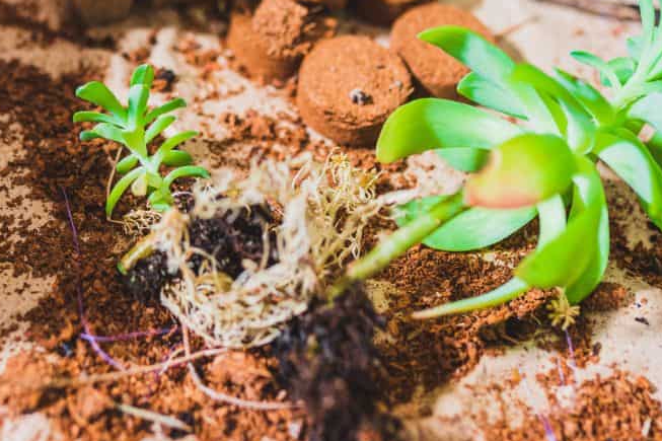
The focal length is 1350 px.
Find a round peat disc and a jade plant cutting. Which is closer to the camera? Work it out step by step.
Round peat disc: at (351, 89), depth ≈ 44.3 cm
Jade plant cutting: at (559, 149), depth ≈ 38.7 cm
Compare the depths: 38.7 < 44.3
Closer to the camera: jade plant cutting
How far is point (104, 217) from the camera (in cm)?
42.5
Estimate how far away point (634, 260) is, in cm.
43.1
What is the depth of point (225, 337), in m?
0.393
